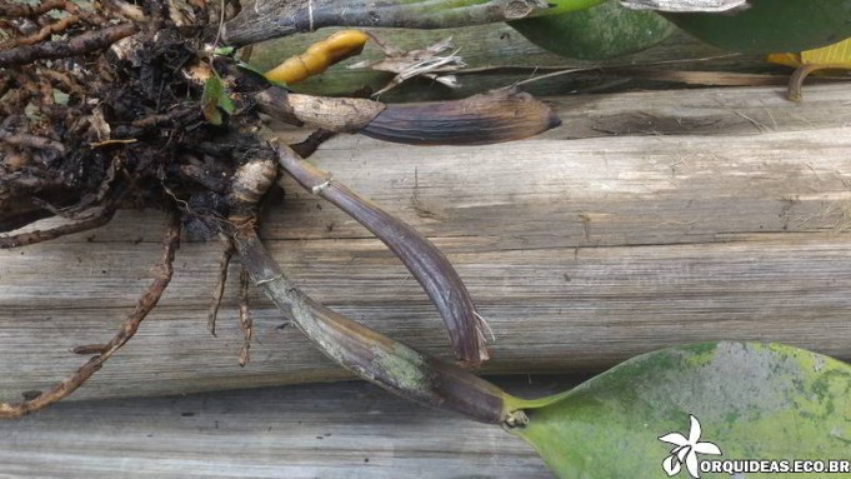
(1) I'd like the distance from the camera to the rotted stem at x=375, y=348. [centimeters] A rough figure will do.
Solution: 41 centimeters
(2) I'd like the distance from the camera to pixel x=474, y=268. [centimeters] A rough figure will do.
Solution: 45 centimeters
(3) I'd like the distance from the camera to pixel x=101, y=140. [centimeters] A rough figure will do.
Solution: 41 centimeters
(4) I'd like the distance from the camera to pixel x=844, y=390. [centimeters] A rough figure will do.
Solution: 41 centimeters
